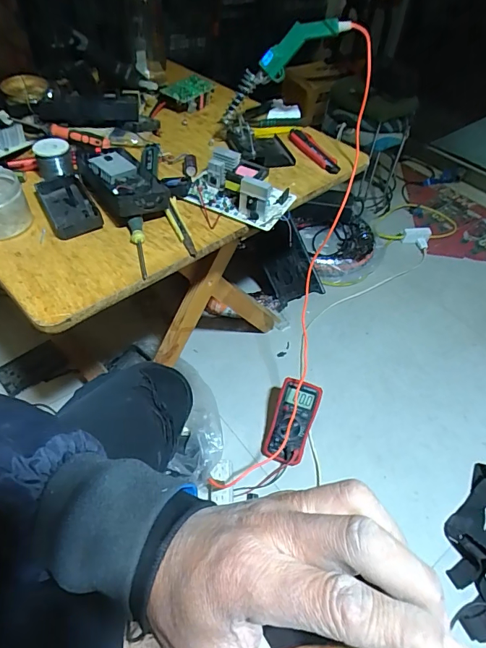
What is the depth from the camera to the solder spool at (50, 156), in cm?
65.1
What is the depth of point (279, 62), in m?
0.67
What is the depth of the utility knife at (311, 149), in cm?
78.9
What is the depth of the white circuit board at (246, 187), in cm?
65.9
